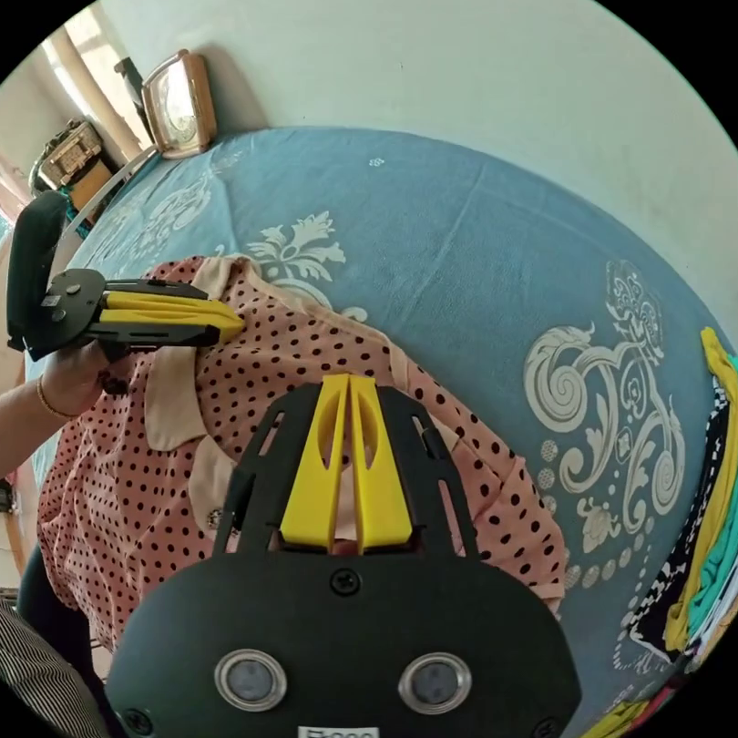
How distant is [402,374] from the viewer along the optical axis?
19.7 cm

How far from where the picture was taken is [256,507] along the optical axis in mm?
59

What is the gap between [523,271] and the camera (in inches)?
9.27

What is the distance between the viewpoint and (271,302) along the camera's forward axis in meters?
0.247

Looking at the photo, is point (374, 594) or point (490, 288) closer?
point (374, 594)

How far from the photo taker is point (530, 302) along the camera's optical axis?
22.3 cm

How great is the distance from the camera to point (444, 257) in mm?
250

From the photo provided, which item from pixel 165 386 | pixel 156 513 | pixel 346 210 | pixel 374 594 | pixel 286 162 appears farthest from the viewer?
pixel 286 162

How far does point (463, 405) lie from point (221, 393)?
0.216 m

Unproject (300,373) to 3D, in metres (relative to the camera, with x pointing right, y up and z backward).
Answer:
(-0.059, -0.003, -0.214)

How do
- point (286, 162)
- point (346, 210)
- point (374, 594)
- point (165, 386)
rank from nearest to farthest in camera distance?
point (374, 594)
point (165, 386)
point (346, 210)
point (286, 162)

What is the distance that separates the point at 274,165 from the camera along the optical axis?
1.238 ft

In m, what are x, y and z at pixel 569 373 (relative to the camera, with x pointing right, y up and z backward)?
(0.185, -0.001, -0.195)

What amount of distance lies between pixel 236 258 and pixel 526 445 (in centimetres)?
36.0

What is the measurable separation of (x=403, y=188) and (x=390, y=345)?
0.803 ft

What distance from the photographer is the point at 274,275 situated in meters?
0.269

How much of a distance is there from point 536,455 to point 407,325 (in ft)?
0.511

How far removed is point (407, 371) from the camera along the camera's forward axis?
0.197 meters

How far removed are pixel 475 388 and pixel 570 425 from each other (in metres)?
0.095

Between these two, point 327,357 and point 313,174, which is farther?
point 313,174

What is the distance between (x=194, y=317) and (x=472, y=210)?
332mm

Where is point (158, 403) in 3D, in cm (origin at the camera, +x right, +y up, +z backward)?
(-23.1, -3.4, -21.9)

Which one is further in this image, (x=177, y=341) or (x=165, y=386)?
(x=165, y=386)
